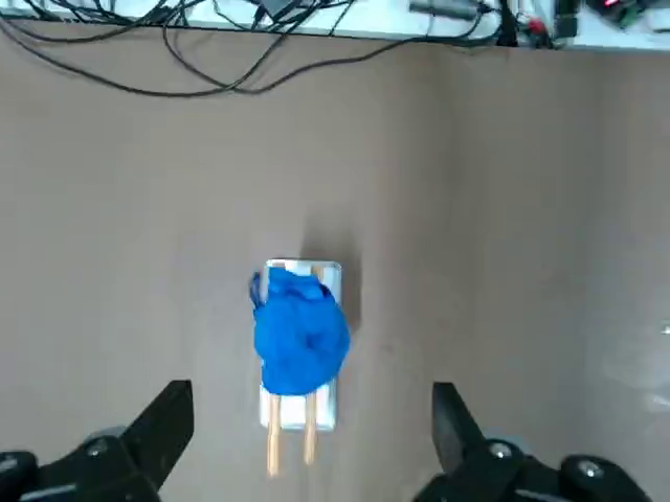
Point (133, 234) appears at a camera distance of 61.4 cm.
From the lens, point (602, 245) is about 62.3 cm away.
The estimated depth of point (489, 364) from the camera is 62.0 cm.
Measured from the camera, point (149, 387) is 61.1 cm away.
Going straight from point (489, 364) to point (149, 387) covers 51.9 cm.
The actual distance between point (428, 126) and point (635, 445) is close to 58.7 cm.
